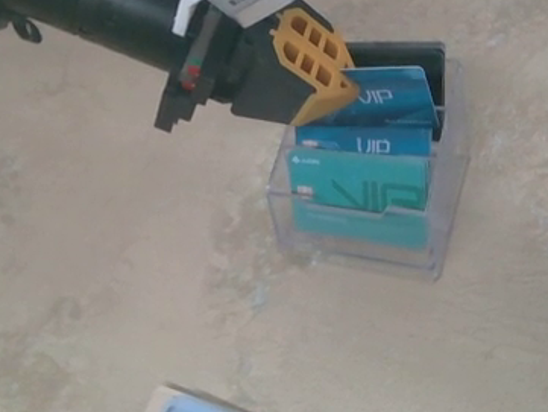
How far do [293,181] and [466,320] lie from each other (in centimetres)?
13.0

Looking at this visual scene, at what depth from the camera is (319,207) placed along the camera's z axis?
37.0 cm

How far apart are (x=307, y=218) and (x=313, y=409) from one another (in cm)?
11.4

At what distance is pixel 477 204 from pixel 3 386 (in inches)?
13.30

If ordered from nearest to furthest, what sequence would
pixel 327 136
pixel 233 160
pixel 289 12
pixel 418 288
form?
pixel 289 12 < pixel 418 288 < pixel 327 136 < pixel 233 160

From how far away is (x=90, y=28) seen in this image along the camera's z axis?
29.4cm

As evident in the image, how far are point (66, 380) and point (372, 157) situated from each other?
0.813ft

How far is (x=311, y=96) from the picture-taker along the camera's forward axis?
1.010 ft

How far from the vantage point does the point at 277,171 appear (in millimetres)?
425

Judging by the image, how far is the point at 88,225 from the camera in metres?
0.482

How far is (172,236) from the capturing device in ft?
1.456

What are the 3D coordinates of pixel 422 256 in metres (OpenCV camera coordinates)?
(0.088, 0.029, 0.359)

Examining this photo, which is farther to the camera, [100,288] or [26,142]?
[26,142]

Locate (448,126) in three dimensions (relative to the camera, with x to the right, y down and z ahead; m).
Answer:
(0.104, -0.047, 0.355)

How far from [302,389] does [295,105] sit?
0.517 feet

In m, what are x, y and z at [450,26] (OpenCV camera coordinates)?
(0.140, -0.143, 0.465)

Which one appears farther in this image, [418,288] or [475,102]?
[475,102]

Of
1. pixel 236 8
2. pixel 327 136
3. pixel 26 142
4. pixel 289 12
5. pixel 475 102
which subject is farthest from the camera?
pixel 26 142

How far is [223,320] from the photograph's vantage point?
0.388 meters

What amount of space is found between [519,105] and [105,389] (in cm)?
32.9

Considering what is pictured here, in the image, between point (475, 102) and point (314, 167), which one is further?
point (475, 102)

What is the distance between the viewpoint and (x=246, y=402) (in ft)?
1.154

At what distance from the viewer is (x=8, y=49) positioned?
0.716m
